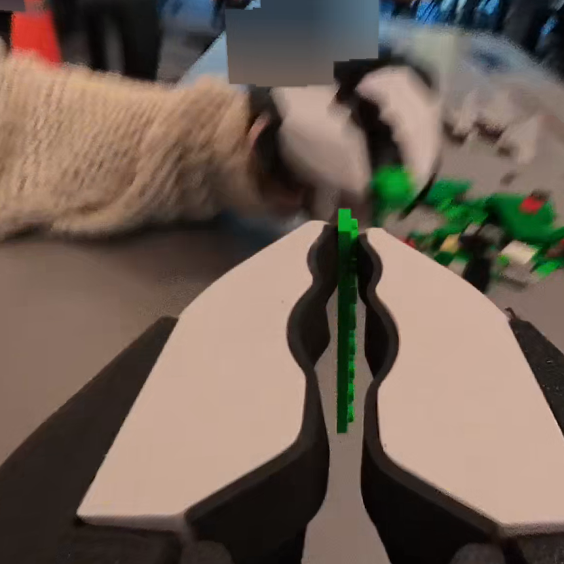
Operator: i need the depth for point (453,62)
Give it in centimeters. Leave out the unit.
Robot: 115.0
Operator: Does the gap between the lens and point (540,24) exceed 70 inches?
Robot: yep
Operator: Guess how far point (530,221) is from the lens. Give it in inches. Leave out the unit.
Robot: 15.5
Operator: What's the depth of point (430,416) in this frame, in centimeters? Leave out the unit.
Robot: 7.4
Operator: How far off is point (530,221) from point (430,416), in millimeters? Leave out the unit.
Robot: 372
